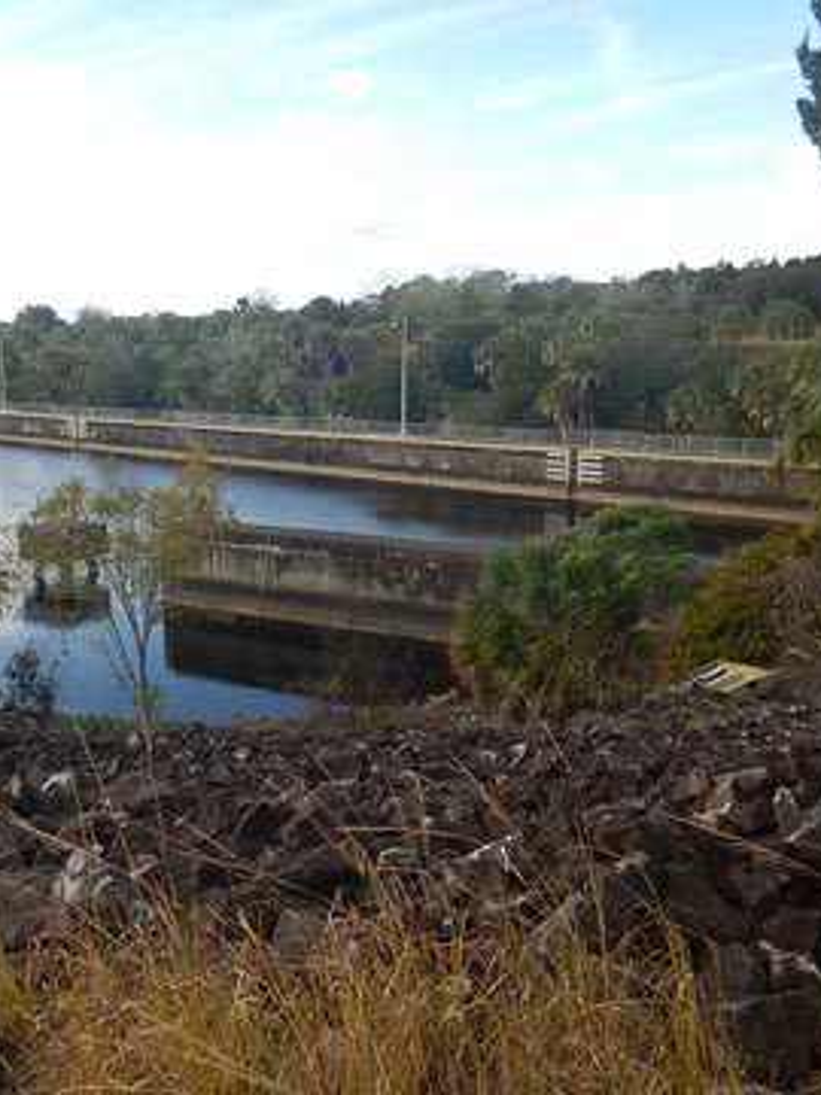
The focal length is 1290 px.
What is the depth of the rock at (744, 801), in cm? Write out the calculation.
Edge pixels: (699, 814), (775, 813)
Physical span ≈ 28.0 cm
Apparent span = √((775 − 699)² + (814 − 813)²) = 76 px
Depth = focal length × physical span / apparent span = 1290 × 28.0 / 76 = 475.3 cm
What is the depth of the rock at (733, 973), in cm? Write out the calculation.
Edge pixels: (704, 971), (768, 971)
Physical span ≈ 15.0 cm
Apparent span = 768 − 704 = 64 px
Depth = focal length × physical span / apparent span = 1290 × 15.0 / 64 = 302.3 cm
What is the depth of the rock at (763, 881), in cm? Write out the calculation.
Edge pixels: (732, 897), (785, 862)
Physical span ≈ 18.2 cm
Apparent span = √((785 − 732)² + (897 − 862)²) = 64 px
Depth = focal length × physical span / apparent span = 1290 × 18.2 / 64 = 366.8 cm
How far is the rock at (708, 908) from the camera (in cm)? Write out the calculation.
Edge pixels: (666, 865), (750, 937)
Physical span ≈ 29.6 cm
Apparent span = √((750 − 666)² + (937 − 865)²) = 111 px
Depth = focal length × physical span / apparent span = 1290 × 29.6 / 111 = 344.0 cm
